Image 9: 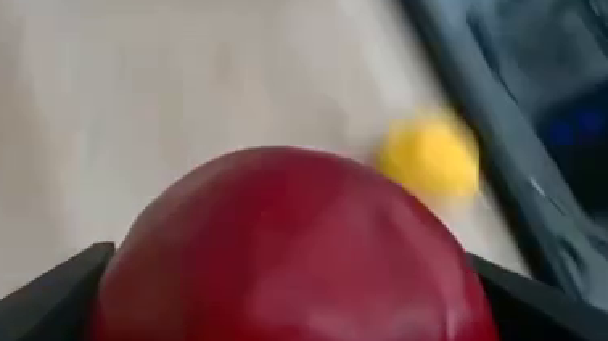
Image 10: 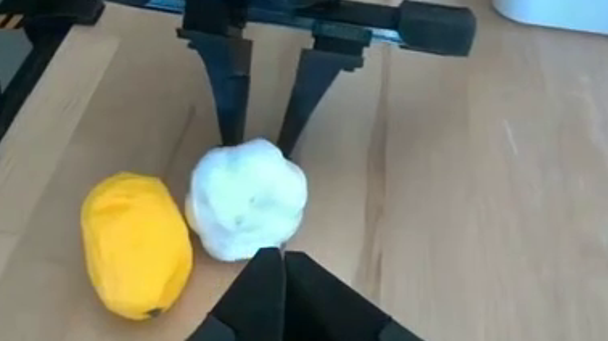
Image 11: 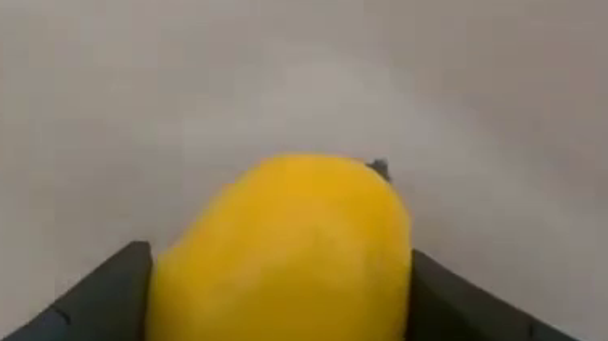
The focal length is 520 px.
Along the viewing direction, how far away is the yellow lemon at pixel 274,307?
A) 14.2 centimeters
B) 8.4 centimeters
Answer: B) 8.4 centimeters
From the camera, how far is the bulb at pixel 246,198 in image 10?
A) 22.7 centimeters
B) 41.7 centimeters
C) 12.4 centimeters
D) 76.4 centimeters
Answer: A) 22.7 centimeters
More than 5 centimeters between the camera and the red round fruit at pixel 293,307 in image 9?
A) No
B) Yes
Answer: B) Yes
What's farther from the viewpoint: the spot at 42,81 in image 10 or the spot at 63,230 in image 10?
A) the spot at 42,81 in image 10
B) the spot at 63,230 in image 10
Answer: A) the spot at 42,81 in image 10
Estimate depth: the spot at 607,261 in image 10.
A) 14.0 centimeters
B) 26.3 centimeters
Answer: B) 26.3 centimeters
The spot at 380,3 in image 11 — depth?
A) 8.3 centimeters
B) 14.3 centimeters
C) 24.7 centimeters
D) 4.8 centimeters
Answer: B) 14.3 centimeters
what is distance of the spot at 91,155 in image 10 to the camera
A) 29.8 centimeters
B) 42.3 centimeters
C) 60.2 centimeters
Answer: A) 29.8 centimeters
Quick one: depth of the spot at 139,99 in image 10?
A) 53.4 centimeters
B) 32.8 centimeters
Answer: B) 32.8 centimeters
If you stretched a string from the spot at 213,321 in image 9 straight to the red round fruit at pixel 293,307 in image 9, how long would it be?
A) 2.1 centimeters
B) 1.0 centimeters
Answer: B) 1.0 centimeters
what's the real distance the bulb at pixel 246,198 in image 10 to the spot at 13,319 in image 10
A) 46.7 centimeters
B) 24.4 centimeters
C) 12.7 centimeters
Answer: C) 12.7 centimeters
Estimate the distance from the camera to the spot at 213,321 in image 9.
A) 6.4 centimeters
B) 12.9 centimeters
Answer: A) 6.4 centimeters
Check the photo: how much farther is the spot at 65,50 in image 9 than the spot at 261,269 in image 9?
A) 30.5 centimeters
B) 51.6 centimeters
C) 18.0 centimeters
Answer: C) 18.0 centimeters
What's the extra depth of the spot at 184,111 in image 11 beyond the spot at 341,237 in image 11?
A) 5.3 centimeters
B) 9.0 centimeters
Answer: A) 5.3 centimeters
